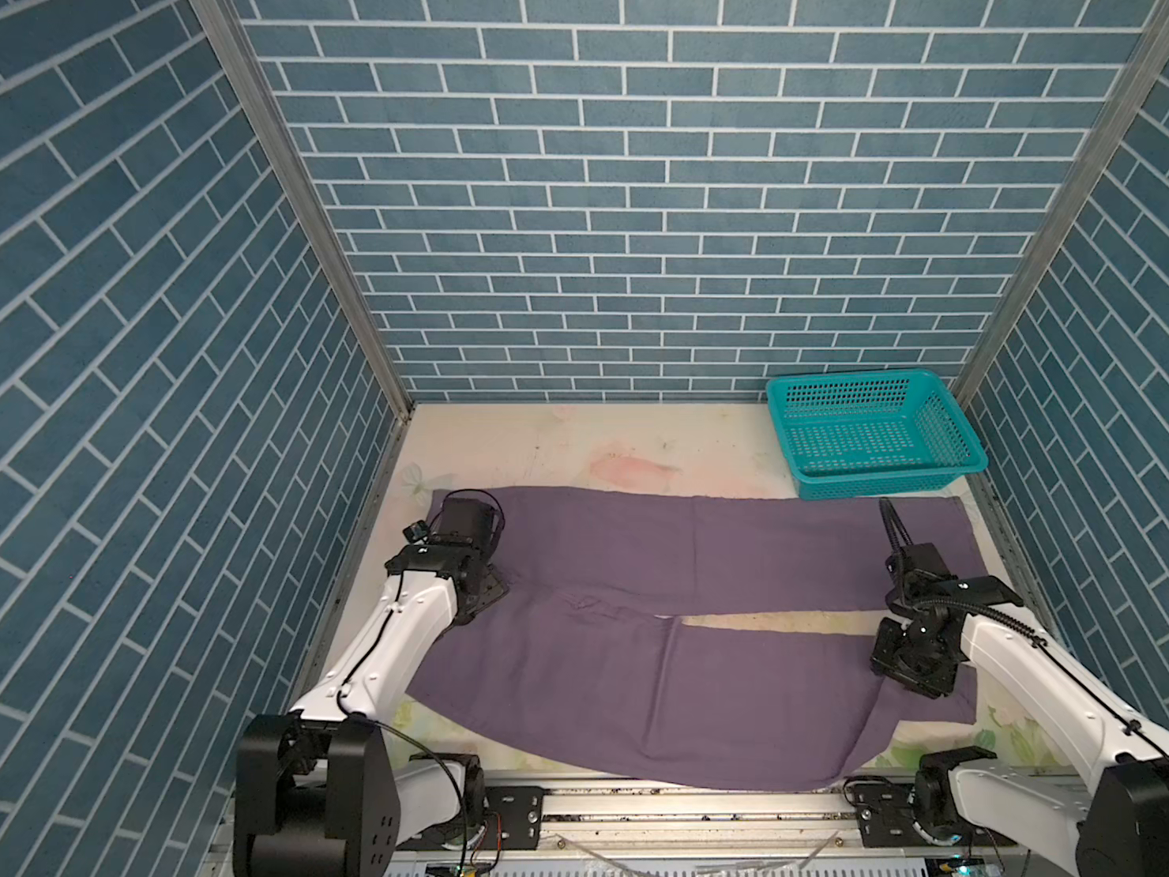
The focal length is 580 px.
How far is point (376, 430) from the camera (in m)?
1.183
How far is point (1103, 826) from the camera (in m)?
0.433
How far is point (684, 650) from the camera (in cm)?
88.7
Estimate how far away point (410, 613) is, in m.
0.534
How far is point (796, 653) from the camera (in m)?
0.912
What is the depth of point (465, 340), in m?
1.133
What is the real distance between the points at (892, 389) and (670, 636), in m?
0.676
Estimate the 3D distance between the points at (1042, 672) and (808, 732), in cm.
38.5
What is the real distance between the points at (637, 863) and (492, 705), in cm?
28.0
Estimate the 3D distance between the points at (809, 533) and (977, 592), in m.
0.419
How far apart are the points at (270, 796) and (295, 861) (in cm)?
4.8
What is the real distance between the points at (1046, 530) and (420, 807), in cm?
101.8
